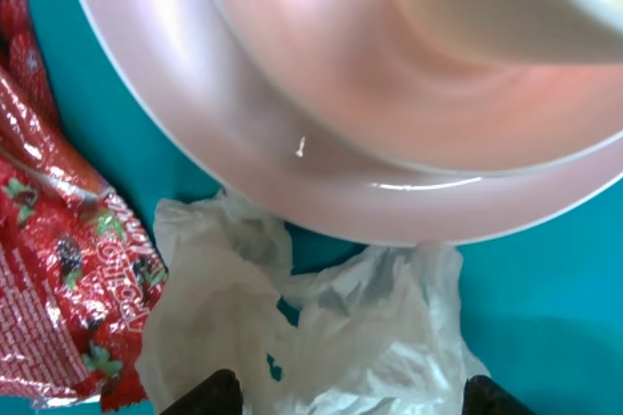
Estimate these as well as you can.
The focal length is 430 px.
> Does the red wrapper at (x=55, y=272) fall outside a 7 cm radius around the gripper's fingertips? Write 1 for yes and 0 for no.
1
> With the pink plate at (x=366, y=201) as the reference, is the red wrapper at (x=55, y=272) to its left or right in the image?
left
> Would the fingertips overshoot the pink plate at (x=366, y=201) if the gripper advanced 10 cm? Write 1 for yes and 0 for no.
1
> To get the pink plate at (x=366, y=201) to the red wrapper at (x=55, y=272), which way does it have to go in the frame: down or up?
down
